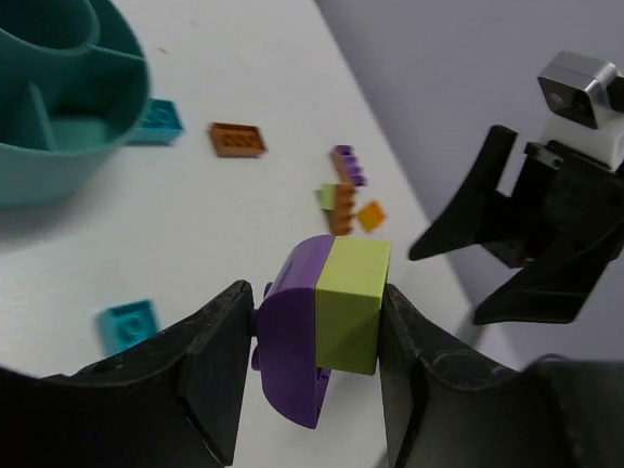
Horizontal centring check: should the small teal brick @ x=129, y=324 move left or right, with the camera held still? Answer in JSON.
Answer:
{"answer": "right"}
I need the orange plastic brick @ x=233, y=140 at the lime green lego @ x=353, y=277. Do I move it left or right in the picture? Answer in JSON.
Answer:
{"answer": "right"}
Moving the small teal brick @ x=129, y=324 horizontally to reach the purple plastic brick @ x=293, y=384: right or left? Answer in JSON.
Answer:
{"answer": "right"}
Does the lime green lego @ x=353, y=277 come in narrower than 4 cm? Answer in JSON.
Answer:
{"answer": true}
in the photo, does the small teal brick @ x=129, y=324 have to go down or up to get to the orange plastic brick @ x=233, y=140? Answer in JSON.
Answer:
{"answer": "up"}
Is the lime green lego @ x=353, y=277 a place that the small teal brick @ x=129, y=324 reaches by moving closer to the camera or farther from the camera? Answer in JSON.
Answer:
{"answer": "closer"}
